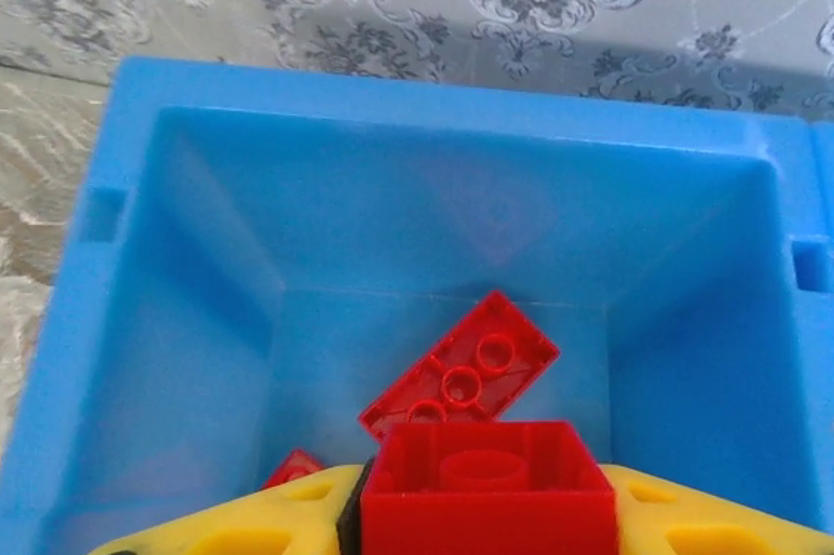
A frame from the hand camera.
(1) Hey, is the hand aimed at the divider at (819, 271) to within about 40 millimetres? Yes or no?
Solution: no
(2) Does the TCP fall short of the divider at (819, 271) after 99 millimetres along its heading? Yes or no?
Solution: no
(3) how far r the fingers from the red brick at (486, 536)
Solution: 28 millimetres
